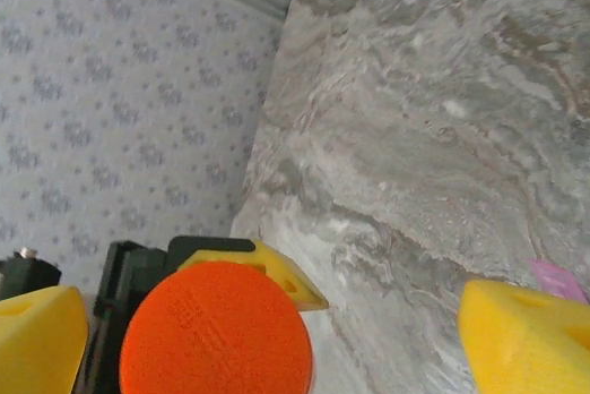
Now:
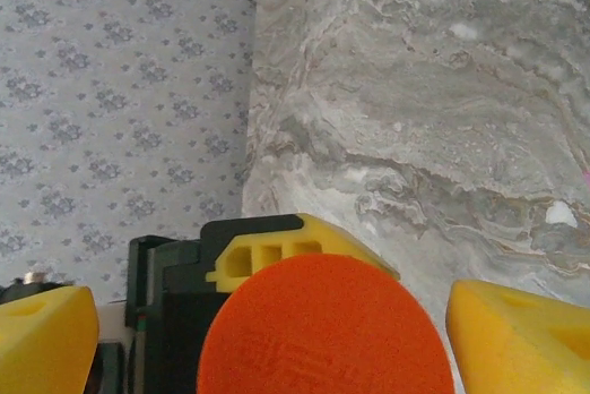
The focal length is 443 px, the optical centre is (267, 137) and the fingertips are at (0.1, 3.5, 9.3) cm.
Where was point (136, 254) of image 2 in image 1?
[114, 254]
